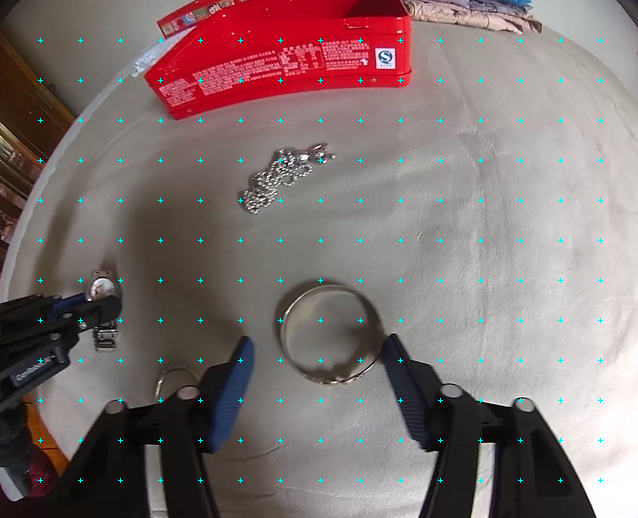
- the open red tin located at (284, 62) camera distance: 0.174 m
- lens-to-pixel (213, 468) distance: 0.106 m
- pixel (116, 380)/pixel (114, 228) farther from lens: Pixel (114, 228)
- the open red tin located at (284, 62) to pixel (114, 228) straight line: 0.204 m
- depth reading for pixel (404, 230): 0.137 m
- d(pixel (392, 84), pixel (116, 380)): 0.314 m
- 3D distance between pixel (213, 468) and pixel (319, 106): 0.257 m
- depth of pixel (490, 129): 0.154 m
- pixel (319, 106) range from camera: 0.188 m
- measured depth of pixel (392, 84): 0.184 m
